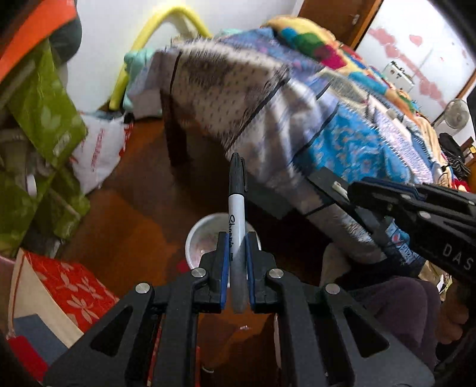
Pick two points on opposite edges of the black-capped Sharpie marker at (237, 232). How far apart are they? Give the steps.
Physical size ≈ 1.2 cm
Endpoints: (228, 233), (247, 232)
Apparent size = sqrt((247 - 228)^2 + (233 - 232)^2) = 19 px
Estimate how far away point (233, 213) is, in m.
0.125
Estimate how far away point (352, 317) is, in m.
0.045
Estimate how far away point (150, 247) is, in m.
0.537
